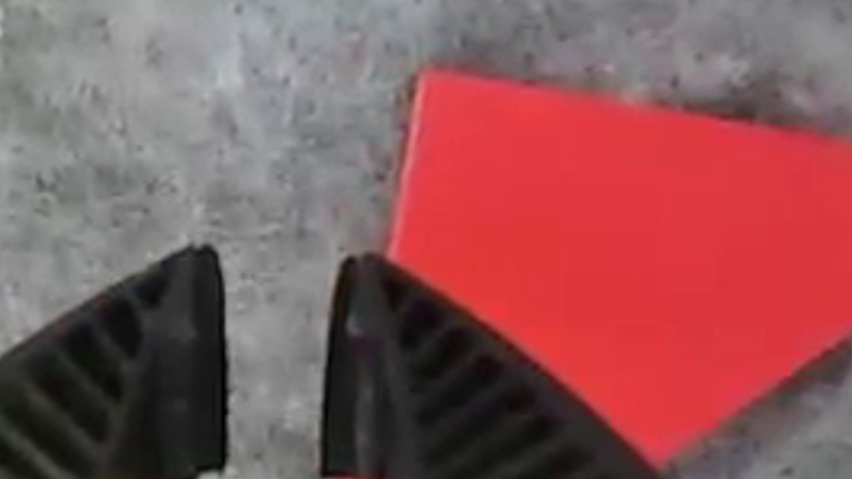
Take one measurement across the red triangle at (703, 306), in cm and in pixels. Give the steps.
Actual size: about 3.5 cm
Edge pixels: (680, 448), (735, 122)
Size in pixels = sqrt((735 - 680)^2 + (448 - 122)^2) = 331 px
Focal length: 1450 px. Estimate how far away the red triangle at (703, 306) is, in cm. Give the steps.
Distance from the camera = focal length * actual size / size in pixels = 1450 * 3.5 / 331 = 15.3 cm
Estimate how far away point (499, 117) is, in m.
0.157
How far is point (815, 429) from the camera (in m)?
0.160
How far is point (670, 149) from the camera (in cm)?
15.6
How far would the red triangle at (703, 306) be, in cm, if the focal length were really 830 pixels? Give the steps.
Distance from the camera = focal length * actual size / size in pixels = 830 * 3.5 / 331 = 8.8 cm
